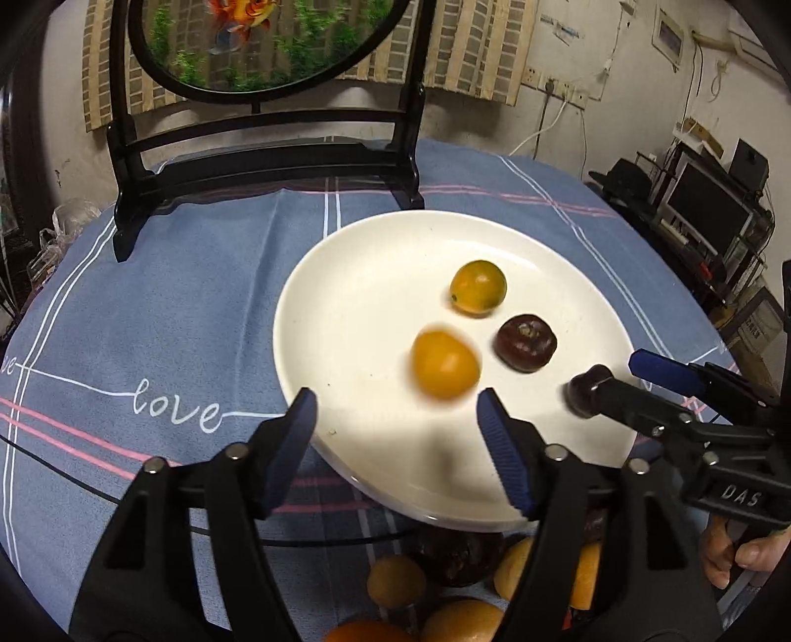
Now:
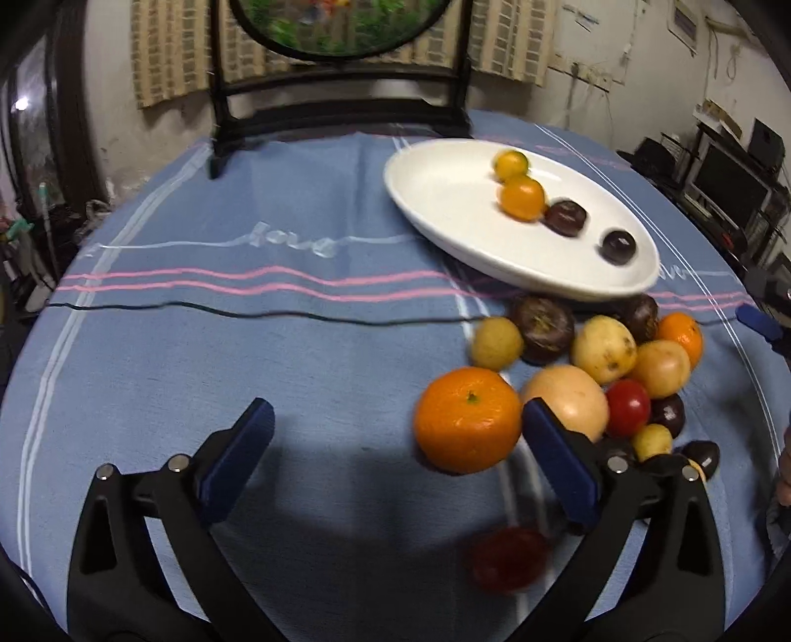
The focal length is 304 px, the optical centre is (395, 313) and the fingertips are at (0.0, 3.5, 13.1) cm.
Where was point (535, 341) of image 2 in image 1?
[445, 580]
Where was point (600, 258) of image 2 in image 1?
[564, 410]
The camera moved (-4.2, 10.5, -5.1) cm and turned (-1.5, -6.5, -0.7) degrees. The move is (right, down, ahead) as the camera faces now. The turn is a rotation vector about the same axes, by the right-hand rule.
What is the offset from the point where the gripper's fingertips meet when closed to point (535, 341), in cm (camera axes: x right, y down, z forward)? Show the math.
Match in image 1: (445, 580)
Lens distortion: too large to triangulate
Depth ≈ 14.8 cm
Right of the camera ≈ 7.4 cm
Down from the camera ≈ 1.5 cm
Offset = (right, down, depth) - fingertips = (7.4, 1.5, 14.8) - (0.0, 3.5, 13.1) = (7.4, -2.0, 1.7) cm
Between the fingers? no
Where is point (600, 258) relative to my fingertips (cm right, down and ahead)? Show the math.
Match in image 1: (564, 410)
Lens distortion: too large to triangulate
Depth ≈ 21.7 cm
Right of the camera ≈ 17.8 cm
Down from the camera ≈ -4.7 cm
Offset = (right, down, depth) - fingertips = (17.8, -4.7, 21.7) - (0.0, 3.5, 13.1) = (17.8, -8.2, 8.6) cm
Between the fingers? no
